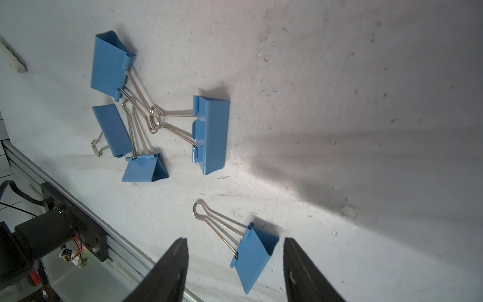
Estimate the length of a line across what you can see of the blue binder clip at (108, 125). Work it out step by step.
True span ≈ 4.6 cm
Edges: (105, 105), (112, 153)
Apparent span = √((112 − 105)² + (153 − 105)²) = 49 px
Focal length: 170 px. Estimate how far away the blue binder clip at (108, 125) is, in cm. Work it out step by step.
Depth = focal length × true span ÷ apparent span = 170 × 4.6 ÷ 49 = 16.0 cm
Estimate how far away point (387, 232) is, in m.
0.099
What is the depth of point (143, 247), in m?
0.235
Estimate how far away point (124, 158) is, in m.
0.198
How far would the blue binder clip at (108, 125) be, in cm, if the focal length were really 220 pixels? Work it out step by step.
Depth = focal length × true span ÷ apparent span = 220 × 4.6 ÷ 49 = 20.7 cm
